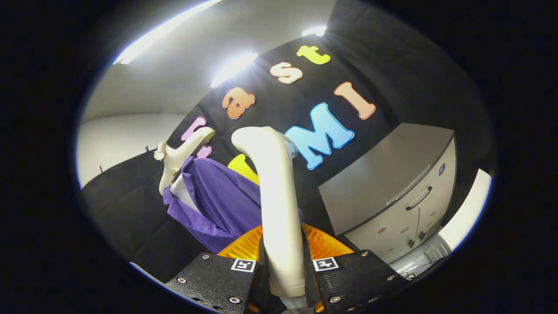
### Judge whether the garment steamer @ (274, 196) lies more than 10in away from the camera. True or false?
false

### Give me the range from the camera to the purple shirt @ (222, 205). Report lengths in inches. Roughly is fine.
14in

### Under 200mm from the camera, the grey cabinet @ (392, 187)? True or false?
false

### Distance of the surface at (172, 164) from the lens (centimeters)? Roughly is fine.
38cm

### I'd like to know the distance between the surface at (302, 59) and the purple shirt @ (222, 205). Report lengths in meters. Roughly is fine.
1.07m

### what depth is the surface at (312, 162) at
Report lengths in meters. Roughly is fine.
0.85m

